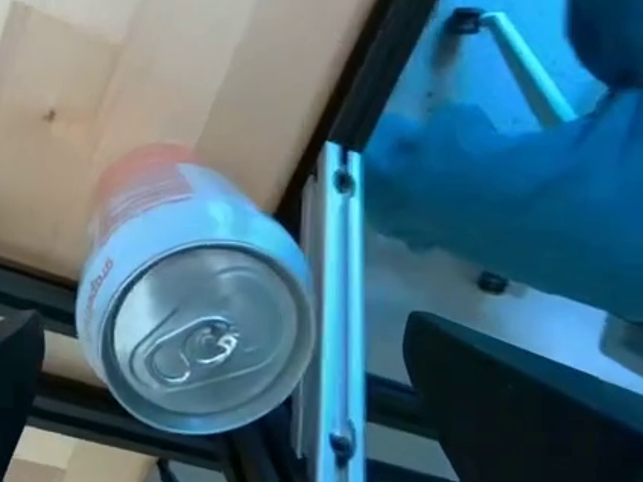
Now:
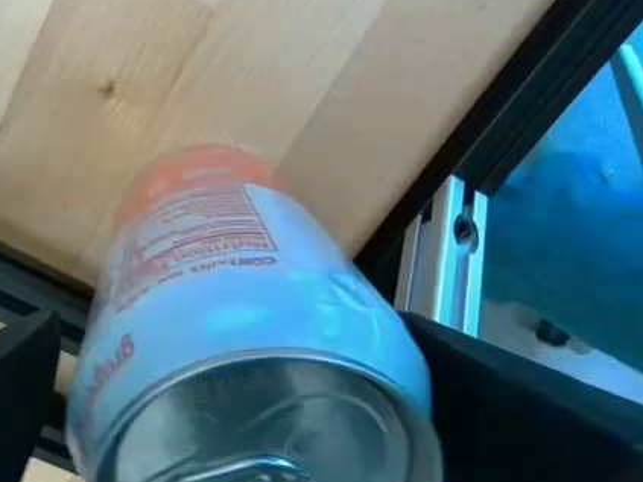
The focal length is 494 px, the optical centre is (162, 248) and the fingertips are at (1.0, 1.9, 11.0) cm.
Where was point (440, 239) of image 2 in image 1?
[324, 191]
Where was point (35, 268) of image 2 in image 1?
[18, 268]
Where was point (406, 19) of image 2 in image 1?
[267, 31]
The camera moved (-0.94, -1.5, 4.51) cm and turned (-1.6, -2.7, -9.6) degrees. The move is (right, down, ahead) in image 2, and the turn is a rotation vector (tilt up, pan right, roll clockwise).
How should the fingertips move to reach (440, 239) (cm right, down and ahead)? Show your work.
Match in image 1: (324, 191)
Lens distortion: small
Corrected for the turn = (324, 191) rotated by (1.6, 2.7, 9.6) degrees = (359, 206)
Shift in x = 359 − 440 = -81 px
Pixels from centre = 359 − 162 = 197 px
Depth = (focal length × move right − pixels from centre × move ahead) / shift = (494 × (-0.94) − 197 × 4.51) / (-81) = (-464.36 − 888.47) / (-81) = -1352.83 / (-81) = 16.7 cm
Right of the camera = (x − centre x) × depth / focal length = (440 − 162) × 16.7 / 494 = 9.4 cm
Down from the camera = (y − centre y) × depth / focal length = (239 − 248) × 16.7 / 494 = -0.3 cm
From the fingertips = (right, down, depth) − fingertips = (9.4, -0.3, 16.7) − (1.0, 1.9, 11.0) = (8.4, -2.2, 5.7) cm
Would the fingertips close on that exact spot? no
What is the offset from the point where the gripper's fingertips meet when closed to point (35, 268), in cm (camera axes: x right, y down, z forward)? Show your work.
Match in image 1: (18, 268)
Lens distortion: small
Corrected for the turn = (18, 268) rotated by (1.6, 2.7, 9.6) degrees = (43, 232)
Shift in y = 232 − 268 = -36 px
Pixels from centre = 232 − 248 = -16 px
Depth = (focal length × move down − pixels from centre × move ahead) / shift = (494 × (-1.5) − (-16) × 4.51) / (-36) = (-741 − (-72.16)) / (-36) = -668.84 / (-36) = 18.6 cm
Right of the camera = (x − centre x) × depth / focal length = (35 − 162) × 18.6 / 494 = -4.8 cm
Down from the camera = (y − centre y) × depth / focal length = (268 − 248) × 18.6 / 494 = 0.8 cm
From the fingertips = (right, down, depth) − fingertips = (-4.8, 0.8, 18.6) − (1.0, 1.9, 11.0) = (-5.8, -1.1, 7.6) cm
Would the fingertips close on that exact spot? no
